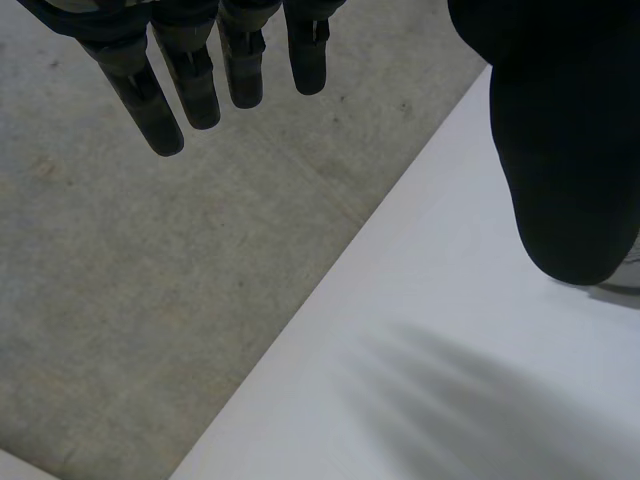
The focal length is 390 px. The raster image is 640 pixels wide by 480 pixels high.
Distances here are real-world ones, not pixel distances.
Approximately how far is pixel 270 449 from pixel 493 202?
0.35 metres

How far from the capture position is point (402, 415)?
0.30 m

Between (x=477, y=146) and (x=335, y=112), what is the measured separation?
0.801ft

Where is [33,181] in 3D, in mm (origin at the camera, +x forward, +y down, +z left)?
(521, -83, 385)

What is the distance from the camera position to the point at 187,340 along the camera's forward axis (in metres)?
0.59

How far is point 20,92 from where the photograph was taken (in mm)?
513

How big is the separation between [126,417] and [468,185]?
574 millimetres

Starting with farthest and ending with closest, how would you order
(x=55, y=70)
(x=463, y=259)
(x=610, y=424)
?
(x=55, y=70), (x=463, y=259), (x=610, y=424)

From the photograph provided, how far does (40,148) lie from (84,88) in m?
0.10

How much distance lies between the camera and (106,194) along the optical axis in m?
0.55

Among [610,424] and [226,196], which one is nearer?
[610,424]

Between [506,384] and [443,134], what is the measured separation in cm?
51.4

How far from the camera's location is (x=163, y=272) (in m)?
0.58

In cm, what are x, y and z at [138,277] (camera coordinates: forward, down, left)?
(56.8, 5.0, 26.5)

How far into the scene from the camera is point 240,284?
2.024ft

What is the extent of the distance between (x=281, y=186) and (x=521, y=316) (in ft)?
1.42

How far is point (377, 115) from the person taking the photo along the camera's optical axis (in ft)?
2.25

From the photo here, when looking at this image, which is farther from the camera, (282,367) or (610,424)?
(282,367)

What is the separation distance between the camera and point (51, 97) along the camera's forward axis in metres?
0.52

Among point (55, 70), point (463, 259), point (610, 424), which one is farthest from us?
point (55, 70)

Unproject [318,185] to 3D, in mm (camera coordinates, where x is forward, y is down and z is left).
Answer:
(654, -96, 4)

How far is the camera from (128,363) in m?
0.57
